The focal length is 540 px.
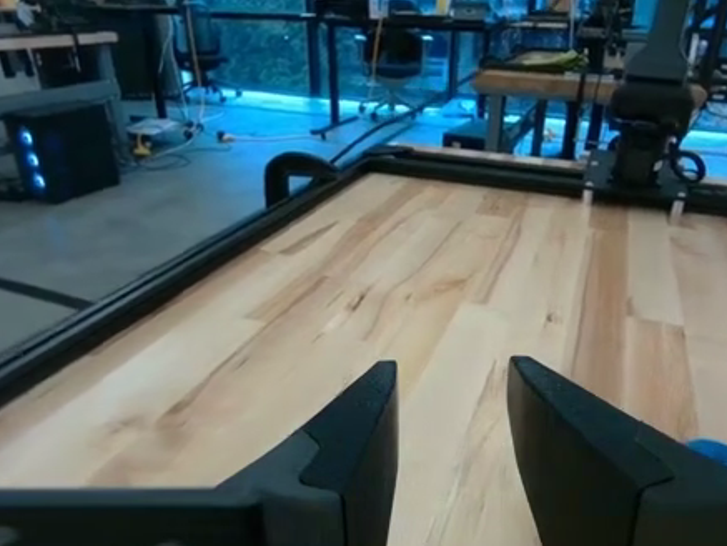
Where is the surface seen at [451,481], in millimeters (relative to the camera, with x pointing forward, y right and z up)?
(282, 47, -112)

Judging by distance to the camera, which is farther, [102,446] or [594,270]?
[594,270]

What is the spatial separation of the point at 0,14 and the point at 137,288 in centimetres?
319.0

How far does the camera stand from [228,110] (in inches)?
191.78

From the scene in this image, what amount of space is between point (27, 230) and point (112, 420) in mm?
2807

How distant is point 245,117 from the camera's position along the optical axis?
4624 millimetres

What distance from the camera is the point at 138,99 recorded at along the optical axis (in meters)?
4.08

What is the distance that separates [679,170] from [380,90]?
13.801 ft

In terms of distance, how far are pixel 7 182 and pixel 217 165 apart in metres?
1.15

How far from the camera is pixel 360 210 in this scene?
654 mm

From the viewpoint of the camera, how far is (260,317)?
0.44 metres

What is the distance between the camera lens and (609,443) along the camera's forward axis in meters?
0.07

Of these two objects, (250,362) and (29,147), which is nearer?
(250,362)

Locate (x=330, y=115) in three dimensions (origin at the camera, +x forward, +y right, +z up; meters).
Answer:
(4.488, -0.264, 1.287)

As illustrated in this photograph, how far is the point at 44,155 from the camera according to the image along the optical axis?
287.6 centimetres

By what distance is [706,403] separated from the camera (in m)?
0.33

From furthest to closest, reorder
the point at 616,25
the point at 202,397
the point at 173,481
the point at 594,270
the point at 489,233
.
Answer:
the point at 616,25 > the point at 489,233 > the point at 594,270 > the point at 202,397 > the point at 173,481

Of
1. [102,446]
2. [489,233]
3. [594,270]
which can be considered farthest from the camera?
[489,233]

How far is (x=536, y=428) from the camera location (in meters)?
0.09

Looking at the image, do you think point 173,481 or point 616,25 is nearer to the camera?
point 173,481

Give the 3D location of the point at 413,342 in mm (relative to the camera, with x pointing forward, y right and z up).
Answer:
(403, 38, -52)

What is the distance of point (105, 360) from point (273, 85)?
4.89 metres

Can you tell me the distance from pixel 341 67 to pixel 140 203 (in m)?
2.36
